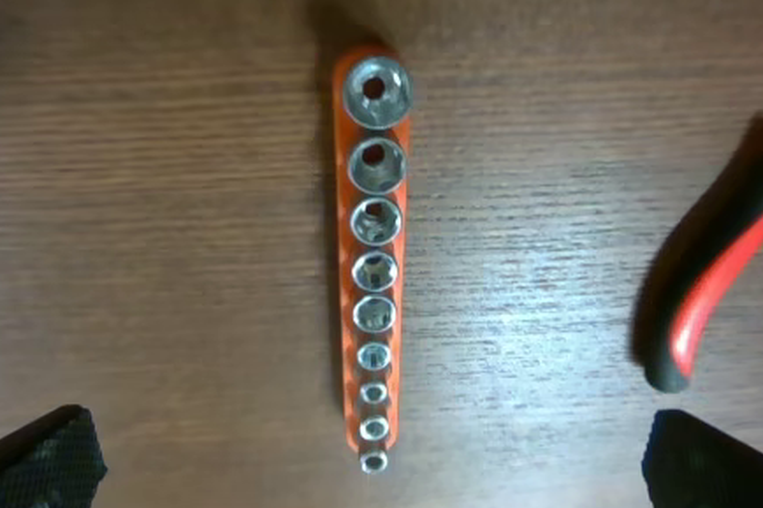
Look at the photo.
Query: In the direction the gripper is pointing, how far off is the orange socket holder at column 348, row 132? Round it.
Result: 6 centimetres
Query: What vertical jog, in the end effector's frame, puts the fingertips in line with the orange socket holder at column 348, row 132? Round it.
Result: 4 centimetres up
